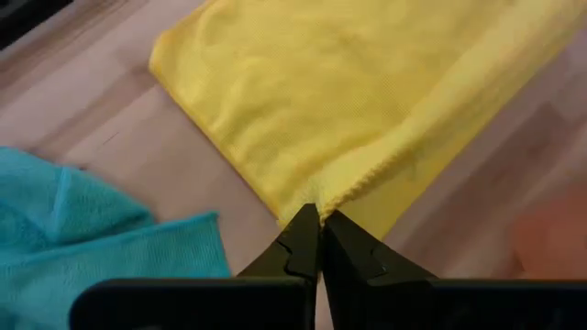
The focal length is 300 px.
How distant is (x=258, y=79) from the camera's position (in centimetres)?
23.7

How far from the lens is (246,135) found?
0.233 meters

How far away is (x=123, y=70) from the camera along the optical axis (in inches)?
9.14

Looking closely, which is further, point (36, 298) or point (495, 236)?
point (495, 236)

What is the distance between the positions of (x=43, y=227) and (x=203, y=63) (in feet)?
0.543

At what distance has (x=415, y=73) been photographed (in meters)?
0.241

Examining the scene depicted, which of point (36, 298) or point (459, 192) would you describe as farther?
point (459, 192)

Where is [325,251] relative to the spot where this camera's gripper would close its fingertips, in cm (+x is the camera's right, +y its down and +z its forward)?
(-0.1, 0.6, -2.2)

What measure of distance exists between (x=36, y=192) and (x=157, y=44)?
0.458 ft

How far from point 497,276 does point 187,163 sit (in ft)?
0.878

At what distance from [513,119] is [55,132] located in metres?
0.373

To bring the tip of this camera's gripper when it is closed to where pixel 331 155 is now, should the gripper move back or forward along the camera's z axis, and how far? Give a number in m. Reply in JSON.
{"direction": "forward", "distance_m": 0.123}

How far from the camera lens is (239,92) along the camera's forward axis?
234 mm

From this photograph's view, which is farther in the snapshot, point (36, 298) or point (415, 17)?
point (415, 17)

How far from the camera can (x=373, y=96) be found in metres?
0.240

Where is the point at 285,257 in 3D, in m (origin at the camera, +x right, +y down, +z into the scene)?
(-0.002, 0.020, 0.065)

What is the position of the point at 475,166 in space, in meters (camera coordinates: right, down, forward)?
(0.152, -0.001, 0.249)

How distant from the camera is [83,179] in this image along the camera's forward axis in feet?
0.704

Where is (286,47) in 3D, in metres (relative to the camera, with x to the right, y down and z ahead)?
(-0.007, -0.099, 0.243)

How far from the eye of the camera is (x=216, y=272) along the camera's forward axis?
224 mm

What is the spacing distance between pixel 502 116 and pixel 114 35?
12.97 inches

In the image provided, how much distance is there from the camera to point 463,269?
24.1cm

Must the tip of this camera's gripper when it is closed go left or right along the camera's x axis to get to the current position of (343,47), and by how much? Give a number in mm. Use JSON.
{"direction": "right", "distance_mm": 29}

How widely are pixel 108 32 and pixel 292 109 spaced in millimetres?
158

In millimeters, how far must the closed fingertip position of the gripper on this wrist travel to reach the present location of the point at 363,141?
139
